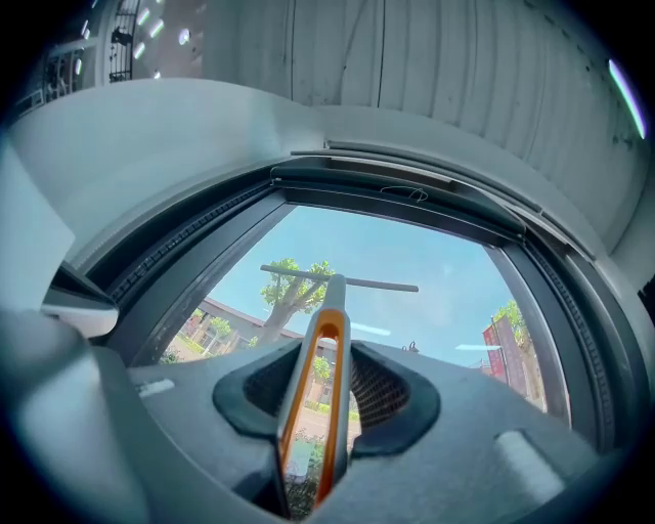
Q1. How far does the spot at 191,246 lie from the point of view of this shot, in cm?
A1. 21.2 cm

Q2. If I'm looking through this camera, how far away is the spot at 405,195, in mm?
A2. 345 mm

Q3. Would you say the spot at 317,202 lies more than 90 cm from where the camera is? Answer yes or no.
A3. no

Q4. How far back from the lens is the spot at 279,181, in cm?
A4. 40.2 cm

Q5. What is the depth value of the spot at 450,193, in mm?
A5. 333 mm

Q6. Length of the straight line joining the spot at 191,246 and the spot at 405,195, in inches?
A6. 18.2 in

